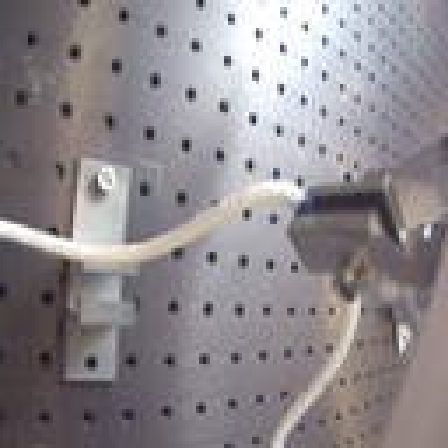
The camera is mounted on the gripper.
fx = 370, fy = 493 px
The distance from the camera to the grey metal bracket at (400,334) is 37.1 centimetres.
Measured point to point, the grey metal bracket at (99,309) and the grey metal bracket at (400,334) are 33.2 centimetres apart.
